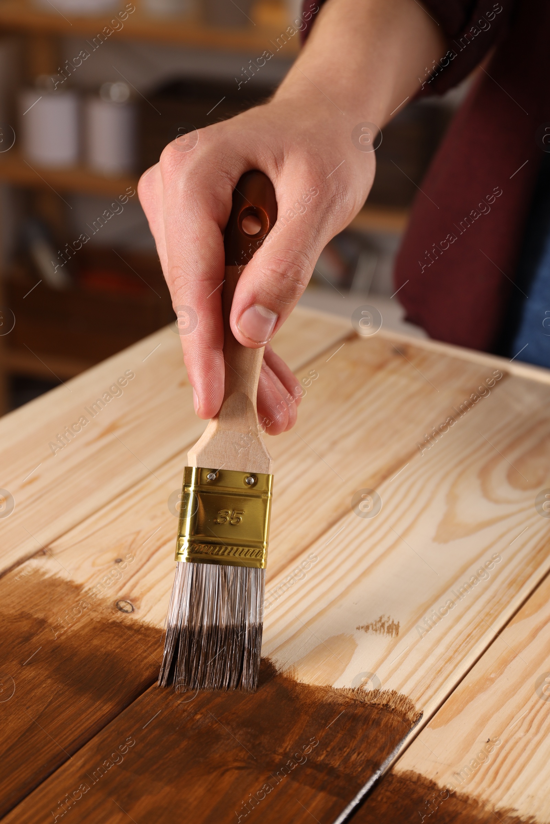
Longest visible extent of the blurred jar on shelf at (x=110, y=130)? I need it in mm. Roughly is fine. -> The actual length of the blurred jar on shelf at (x=110, y=130) is close to 92 millimeters.
Check whether the width of the brush bristle at (x=214, y=629) is under 71 millimeters. -> yes
Give me the longest visible dimension of the wooden brush handle. I need it in mm. Roughly is fine. -> The actual length of the wooden brush handle is close to 115 millimeters.
How big is the paint brush along its longest side? I need it in mm. Roughly is fine. -> From one end to the other, the paint brush is roughly 194 millimeters.
Measure the width of the paint brush from the image. I need it in mm. Roughly is fine. -> In reality, the paint brush is 33 millimeters wide.
